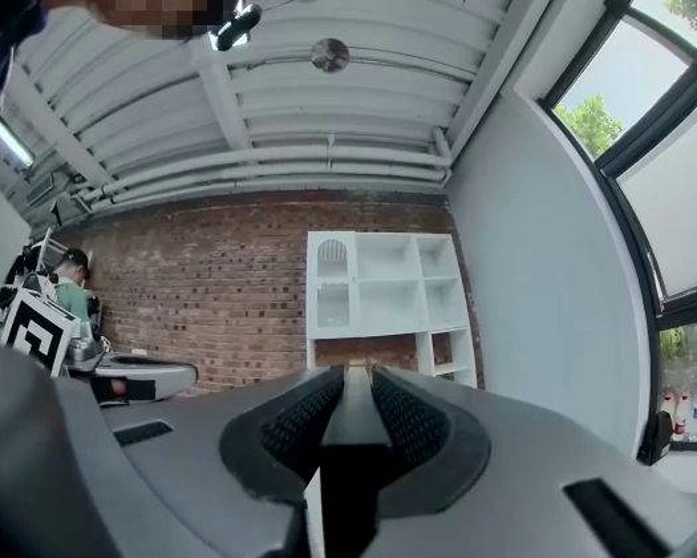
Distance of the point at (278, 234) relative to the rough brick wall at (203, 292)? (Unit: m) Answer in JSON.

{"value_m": 0.670}

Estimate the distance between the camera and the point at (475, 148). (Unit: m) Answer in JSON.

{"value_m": 1.054}

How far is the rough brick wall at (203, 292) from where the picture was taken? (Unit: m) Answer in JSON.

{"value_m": 1.250}

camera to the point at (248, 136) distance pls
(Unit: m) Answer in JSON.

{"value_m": 1.139}

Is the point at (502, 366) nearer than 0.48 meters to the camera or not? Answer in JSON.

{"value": false}

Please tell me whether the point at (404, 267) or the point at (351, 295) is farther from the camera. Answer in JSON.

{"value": "point at (404, 267)"}

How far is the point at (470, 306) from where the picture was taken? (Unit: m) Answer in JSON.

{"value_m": 1.216}

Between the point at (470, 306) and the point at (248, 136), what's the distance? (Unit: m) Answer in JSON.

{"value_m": 1.923}

